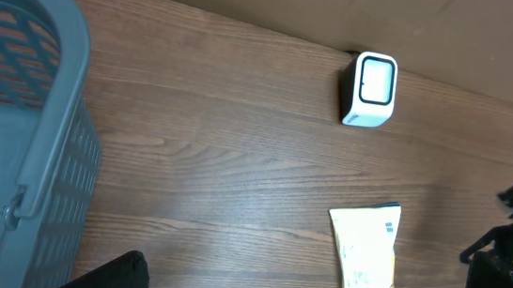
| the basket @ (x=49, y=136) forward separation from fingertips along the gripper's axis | 11.0 centimeters |
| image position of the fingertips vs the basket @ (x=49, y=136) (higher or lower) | lower |
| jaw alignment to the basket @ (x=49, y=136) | left: 16.2 centimeters / up: 0.1 centimeters |
